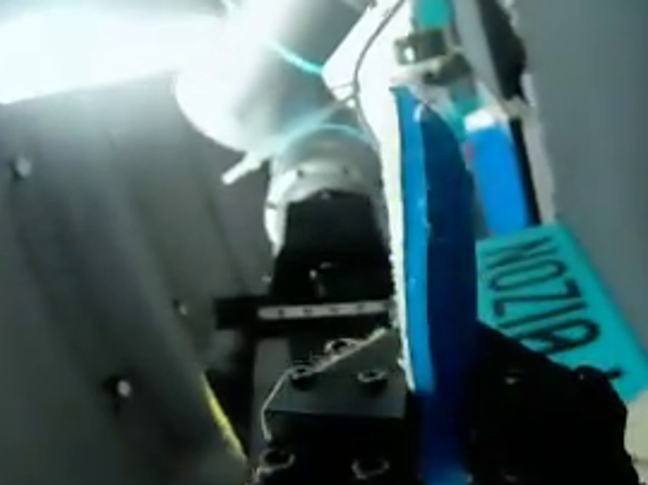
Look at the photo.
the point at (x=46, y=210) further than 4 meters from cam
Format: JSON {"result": false}
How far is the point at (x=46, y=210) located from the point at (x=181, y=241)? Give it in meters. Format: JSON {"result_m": 1.32}
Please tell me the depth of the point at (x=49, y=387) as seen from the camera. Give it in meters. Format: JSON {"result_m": 2.51}
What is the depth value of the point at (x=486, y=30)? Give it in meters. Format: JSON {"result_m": 1.15}
